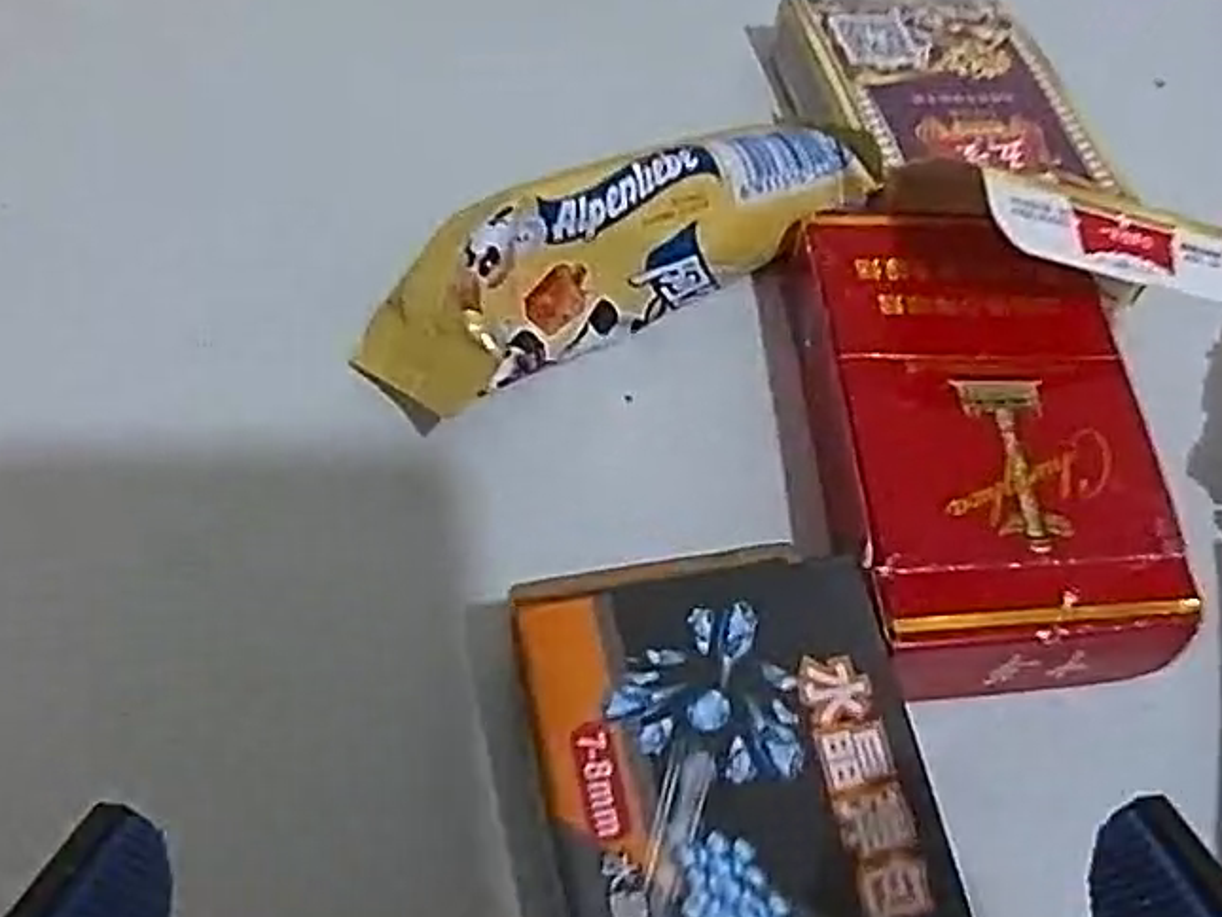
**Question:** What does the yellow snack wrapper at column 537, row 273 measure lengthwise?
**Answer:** Approx. 10.1 cm.

